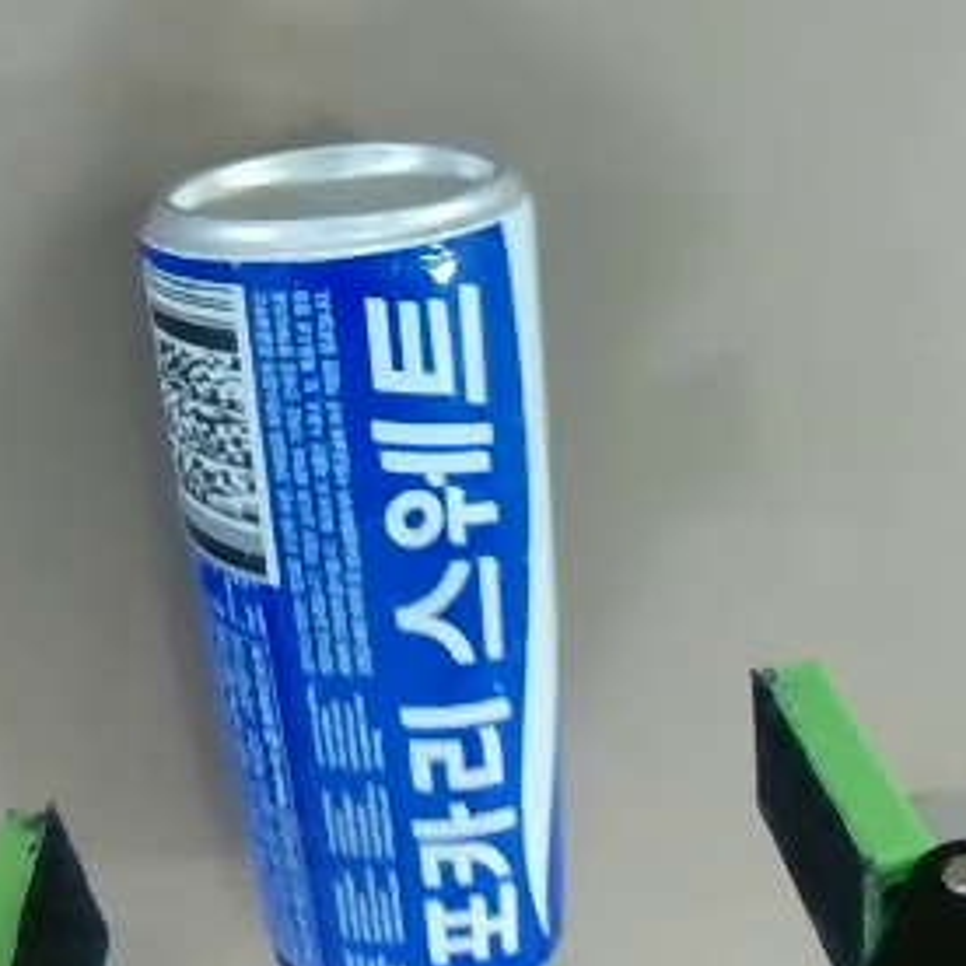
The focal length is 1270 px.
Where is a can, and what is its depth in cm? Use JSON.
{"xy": [341, 295], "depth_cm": 15.0}
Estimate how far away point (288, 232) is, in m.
0.150
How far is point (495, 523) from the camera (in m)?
0.163
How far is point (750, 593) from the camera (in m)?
0.232
